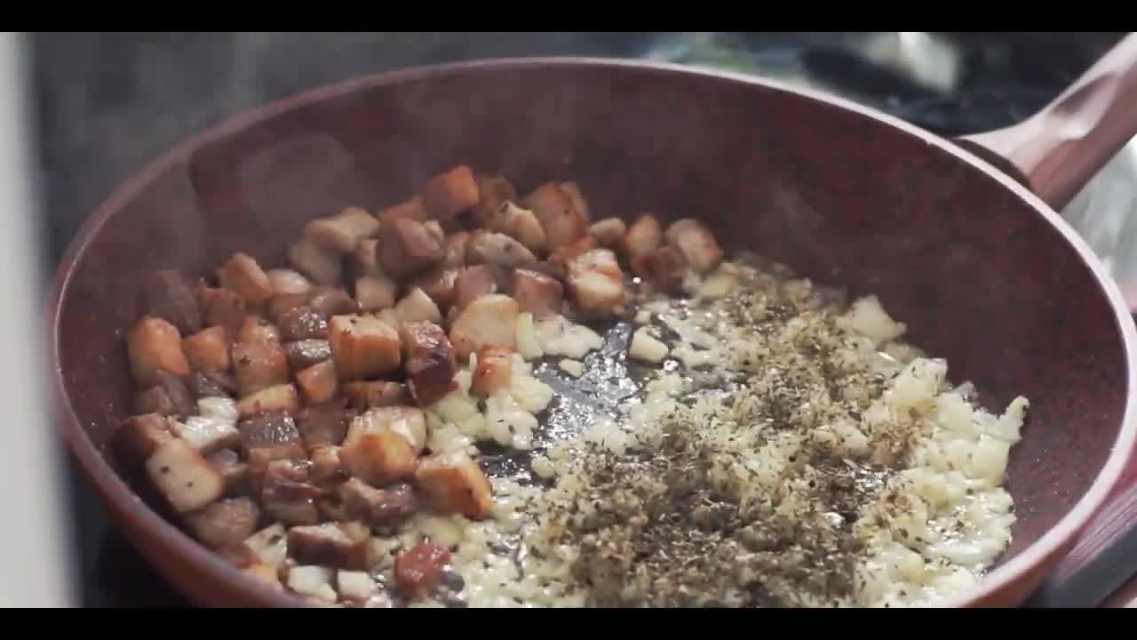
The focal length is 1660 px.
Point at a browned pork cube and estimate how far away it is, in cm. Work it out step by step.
Pixel: (427, 361)
Edge pixels: (419, 321), (437, 401)
Apparent span = √((437 − 419)² + (401 − 321)²) = 82 px
Actual span ≈ 1.8 cm
Depth = focal length × actual span / apparent span = 1660 × 1.8 / 82 = 36.4 cm
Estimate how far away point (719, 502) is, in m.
0.337
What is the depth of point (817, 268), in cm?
42.1
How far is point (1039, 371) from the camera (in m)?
0.376
